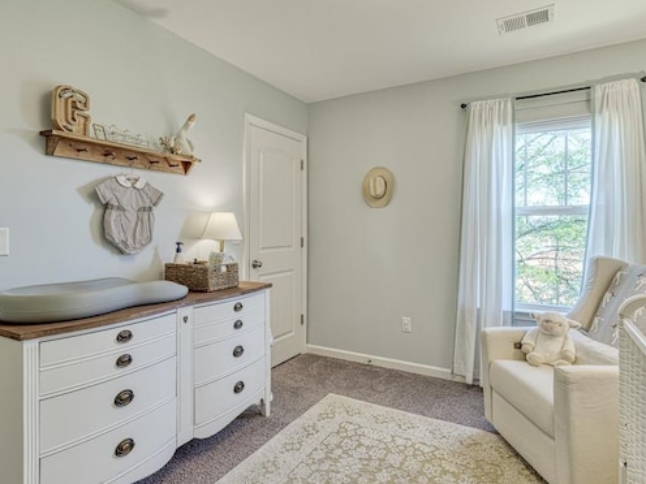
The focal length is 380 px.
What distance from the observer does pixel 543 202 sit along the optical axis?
8.68 ft

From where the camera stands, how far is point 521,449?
1.82 meters

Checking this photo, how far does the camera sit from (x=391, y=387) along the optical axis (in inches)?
112

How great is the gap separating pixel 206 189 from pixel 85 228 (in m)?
0.81

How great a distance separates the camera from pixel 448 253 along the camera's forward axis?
9.74 feet

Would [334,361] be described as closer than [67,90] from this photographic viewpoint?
No

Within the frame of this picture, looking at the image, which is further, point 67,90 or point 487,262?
point 487,262

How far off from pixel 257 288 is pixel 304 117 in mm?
1918

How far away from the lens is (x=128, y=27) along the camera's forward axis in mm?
2155

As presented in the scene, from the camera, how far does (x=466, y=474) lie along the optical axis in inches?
70.6

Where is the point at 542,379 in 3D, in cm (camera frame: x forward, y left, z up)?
(181, -108, -67)

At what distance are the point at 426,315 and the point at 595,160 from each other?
64.8 inches

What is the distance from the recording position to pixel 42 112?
1813 mm

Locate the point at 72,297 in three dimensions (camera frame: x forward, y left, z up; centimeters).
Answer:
(152, 95, -21)

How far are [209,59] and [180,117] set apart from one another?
513 mm

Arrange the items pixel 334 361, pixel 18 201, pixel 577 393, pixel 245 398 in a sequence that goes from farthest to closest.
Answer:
1. pixel 334 361
2. pixel 245 398
3. pixel 18 201
4. pixel 577 393

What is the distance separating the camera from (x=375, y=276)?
10.9 ft

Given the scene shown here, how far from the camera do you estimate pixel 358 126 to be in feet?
11.0

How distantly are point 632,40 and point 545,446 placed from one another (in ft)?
8.20

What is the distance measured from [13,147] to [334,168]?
2291 mm

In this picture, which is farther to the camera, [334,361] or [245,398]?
[334,361]

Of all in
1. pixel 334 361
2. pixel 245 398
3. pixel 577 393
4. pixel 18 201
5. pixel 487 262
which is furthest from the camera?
pixel 334 361

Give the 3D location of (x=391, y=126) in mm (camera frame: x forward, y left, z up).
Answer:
(3185, -593, 988)
